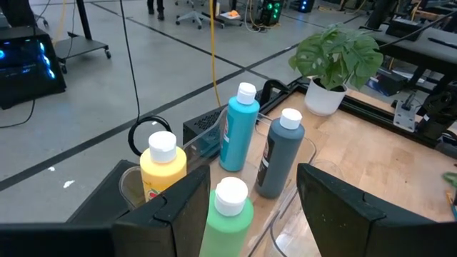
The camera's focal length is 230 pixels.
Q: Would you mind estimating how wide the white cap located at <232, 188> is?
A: About 27 millimeters
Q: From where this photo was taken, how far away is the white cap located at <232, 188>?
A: About 200 millimeters
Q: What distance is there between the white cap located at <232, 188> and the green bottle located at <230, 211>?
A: About 20 millimeters
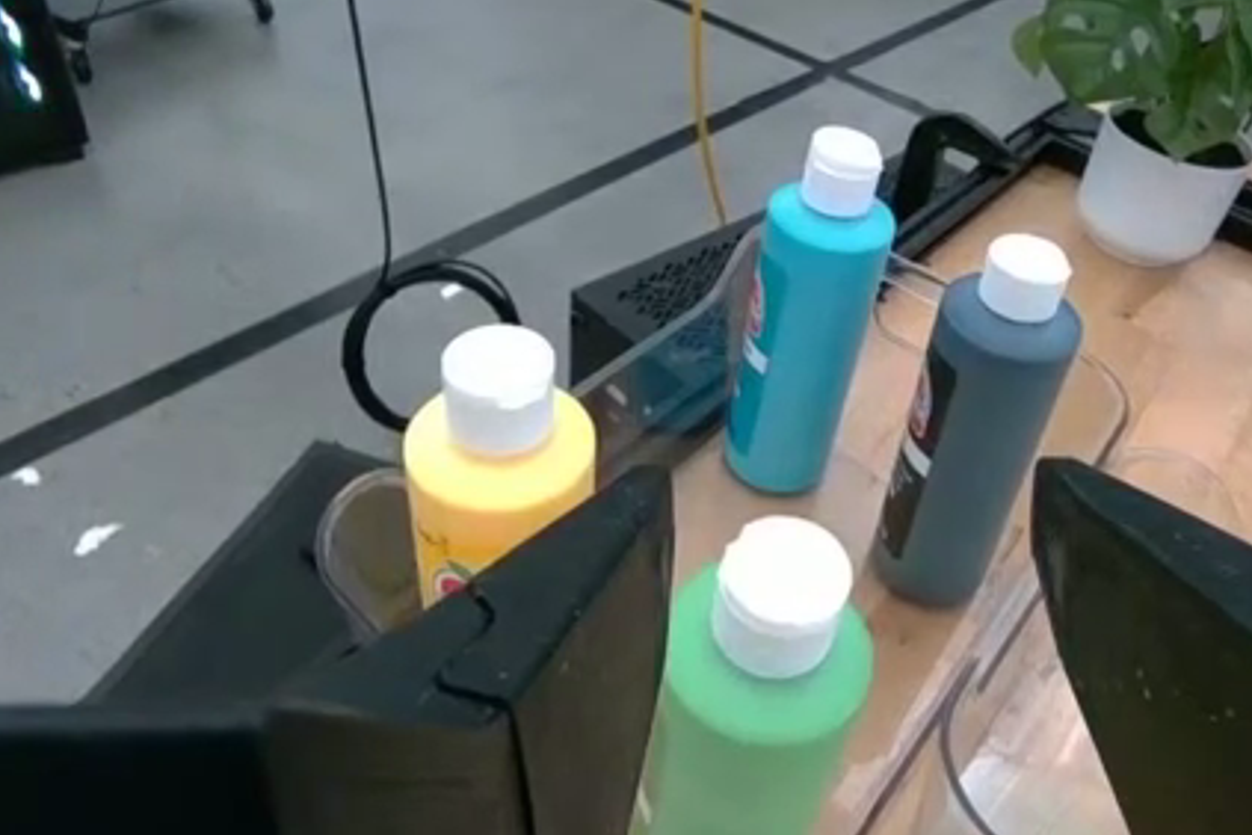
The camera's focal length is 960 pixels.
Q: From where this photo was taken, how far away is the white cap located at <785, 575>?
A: About 195 millimeters
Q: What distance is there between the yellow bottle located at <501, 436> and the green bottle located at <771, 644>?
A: About 84 millimeters
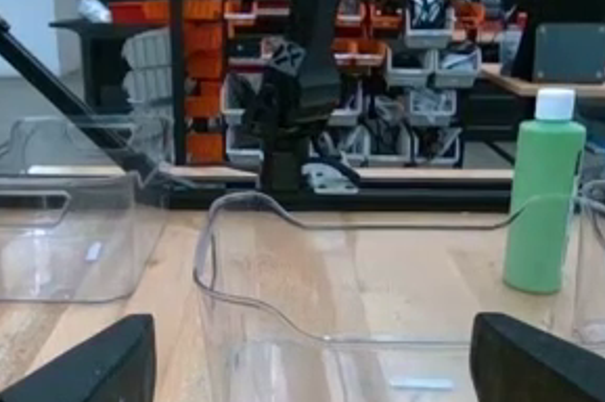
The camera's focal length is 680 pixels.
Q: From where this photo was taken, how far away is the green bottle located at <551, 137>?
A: About 518 millimeters
